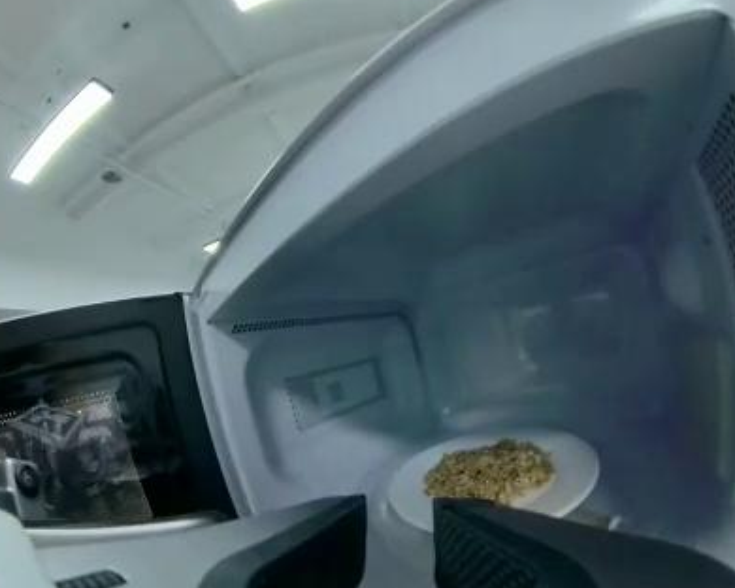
Point (x=528, y=477) and point (x=451, y=147): which one is nearer to the camera? point (x=451, y=147)
which is nearer, point (x=251, y=453) or point (x=347, y=355) point (x=251, y=453)
Report the depth value at point (x=236, y=321). 8 in
Depth of point (x=485, y=313) from the viewer? 13 in
How far from the camera would you say point (x=634, y=208) is? 5 in
